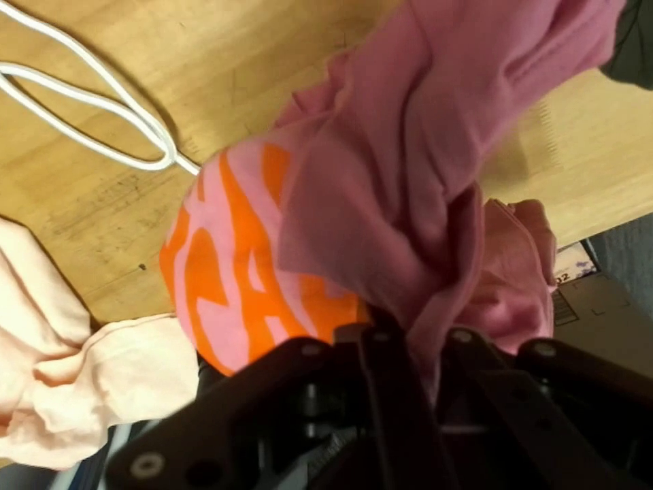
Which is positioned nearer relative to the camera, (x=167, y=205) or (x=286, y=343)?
(x=286, y=343)

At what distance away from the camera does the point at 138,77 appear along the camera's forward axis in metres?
0.311

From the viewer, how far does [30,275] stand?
15.01 inches

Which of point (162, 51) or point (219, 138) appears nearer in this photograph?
point (162, 51)

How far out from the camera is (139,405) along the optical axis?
475 millimetres

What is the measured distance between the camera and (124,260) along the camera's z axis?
0.394m

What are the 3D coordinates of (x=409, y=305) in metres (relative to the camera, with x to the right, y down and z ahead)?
(0.022, 0.016, 0.133)

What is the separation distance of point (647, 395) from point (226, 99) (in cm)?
28.3

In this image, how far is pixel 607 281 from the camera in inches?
35.76

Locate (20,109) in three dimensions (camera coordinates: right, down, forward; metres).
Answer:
(-0.201, -0.089, 0.318)

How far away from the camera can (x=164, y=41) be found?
11.79 inches

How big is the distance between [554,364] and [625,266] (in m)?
1.851

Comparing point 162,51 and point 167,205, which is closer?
point 162,51

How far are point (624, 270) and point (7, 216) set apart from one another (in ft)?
6.042

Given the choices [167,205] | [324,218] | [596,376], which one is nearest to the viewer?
[596,376]

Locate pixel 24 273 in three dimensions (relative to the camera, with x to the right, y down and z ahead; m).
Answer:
(-0.236, 0.022, 0.380)

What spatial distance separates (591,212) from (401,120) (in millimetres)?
324

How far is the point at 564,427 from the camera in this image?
0.089 m

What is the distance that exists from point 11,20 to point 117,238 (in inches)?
6.31

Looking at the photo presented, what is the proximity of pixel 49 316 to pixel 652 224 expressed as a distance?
5.750ft

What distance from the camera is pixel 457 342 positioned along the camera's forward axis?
12.8 cm

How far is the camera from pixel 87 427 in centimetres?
44.2

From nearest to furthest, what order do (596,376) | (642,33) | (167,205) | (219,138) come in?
1. (596,376)
2. (642,33)
3. (219,138)
4. (167,205)
